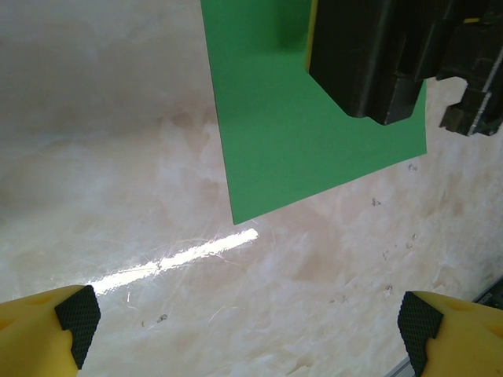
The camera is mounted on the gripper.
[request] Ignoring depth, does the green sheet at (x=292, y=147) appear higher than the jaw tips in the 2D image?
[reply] yes
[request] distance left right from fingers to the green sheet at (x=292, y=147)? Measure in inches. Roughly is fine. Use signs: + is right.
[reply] +1
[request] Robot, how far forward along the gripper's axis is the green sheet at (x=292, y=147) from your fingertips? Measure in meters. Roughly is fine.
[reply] 0.11
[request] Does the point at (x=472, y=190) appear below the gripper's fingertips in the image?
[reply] no
